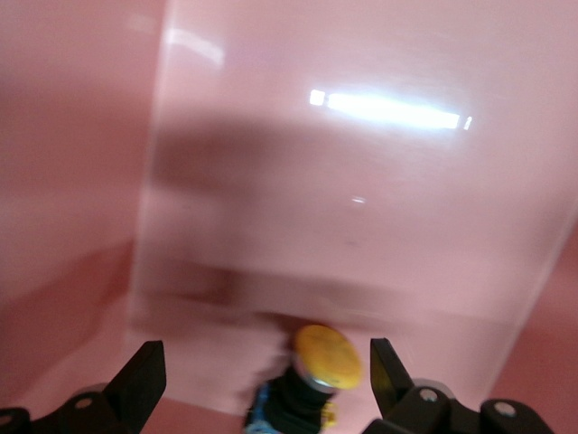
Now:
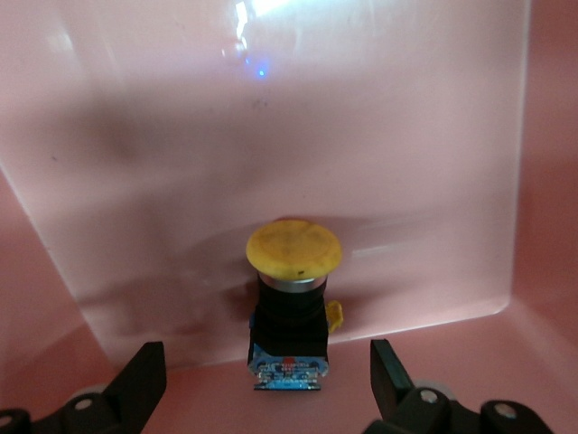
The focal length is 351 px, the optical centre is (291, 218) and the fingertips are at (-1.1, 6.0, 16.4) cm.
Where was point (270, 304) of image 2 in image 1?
[290, 387]
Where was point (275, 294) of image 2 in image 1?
[297, 381]
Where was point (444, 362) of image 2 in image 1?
out of view
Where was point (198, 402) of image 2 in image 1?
out of view
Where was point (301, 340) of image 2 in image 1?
[298, 424]
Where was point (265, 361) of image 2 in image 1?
[262, 429]
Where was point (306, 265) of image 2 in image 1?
[337, 373]
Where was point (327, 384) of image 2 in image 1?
out of view
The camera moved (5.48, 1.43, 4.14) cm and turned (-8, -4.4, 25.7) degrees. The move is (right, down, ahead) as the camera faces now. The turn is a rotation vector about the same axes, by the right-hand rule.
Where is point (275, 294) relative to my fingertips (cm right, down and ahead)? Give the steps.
Match in image 1: (297, 381)
Lens distortion: small
Without the rotation = (297, 381) rotated by (8, 4.4, -25.7) degrees = (379, 304)
Shift in x = 379 - 275 = 104 px
Pixels from centre = 379 - 291 = 88 px
Depth = (focal length * move right - pixels from centre * move ahead) / shift = (351 * 5.48 - 88 * 4.14) / 104 = (1923.48 - 364.32) / 104 = 1559.16 / 104 = 15.0 cm
Right of the camera = (x - centre x) * depth / focal length = (275 - 291) * 15.0 / 351 = -0.7 cm
Down from the camera = (y - centre y) * depth / focal length = (294 - 218) * 15.0 / 351 = 3.2 cm
Offset = (right, down, depth) - fingertips = (-0.7, 3.2, 15.0) - (-1.1, 6.0, 16.4) = (0.4, -2.8, -1.4) cm
Between the fingers? no
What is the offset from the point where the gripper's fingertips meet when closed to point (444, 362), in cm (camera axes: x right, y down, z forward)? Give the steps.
Match in image 1: out of view, so can't triangulate
Depth by eye ≈ 17.5 cm
Right of the camera = (x - centre x) * depth / focal length = (444 - 291) * 17.5 / 351 = 7.6 cm
Down from the camera = (y - centre y) * depth / focal length = (362 - 218) * 17.5 / 351 = 7.2 cm
Offset = (right, down, depth) - fingertips = (7.6, 7.2, 17.5) - (-1.1, 6.0, 16.4) = (8.7, 1.2, 1.1) cm
Between the fingers? no
